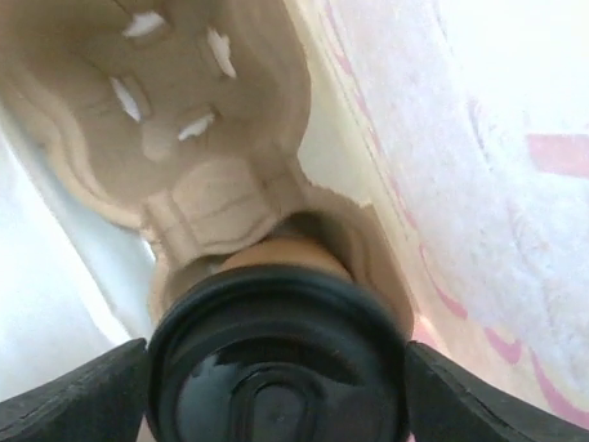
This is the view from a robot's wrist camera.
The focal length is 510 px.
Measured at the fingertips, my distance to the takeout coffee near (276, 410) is 17 mm.
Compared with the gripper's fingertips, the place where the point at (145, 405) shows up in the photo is lower.
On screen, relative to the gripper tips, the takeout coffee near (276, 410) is lower.
